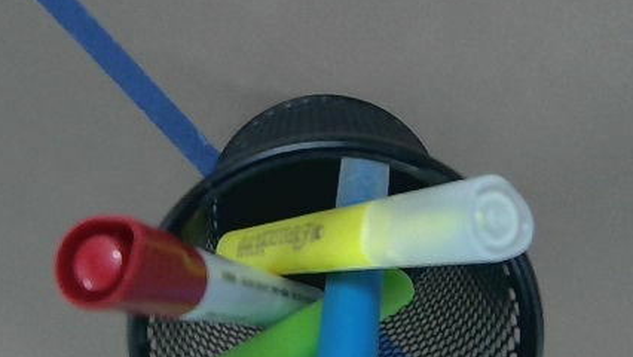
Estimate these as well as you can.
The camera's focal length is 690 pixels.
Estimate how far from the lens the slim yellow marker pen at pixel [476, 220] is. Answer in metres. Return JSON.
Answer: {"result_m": 0.125}
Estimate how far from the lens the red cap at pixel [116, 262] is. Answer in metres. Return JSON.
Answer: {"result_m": 0.112}
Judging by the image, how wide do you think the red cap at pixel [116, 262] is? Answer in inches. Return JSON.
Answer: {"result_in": 0.6}
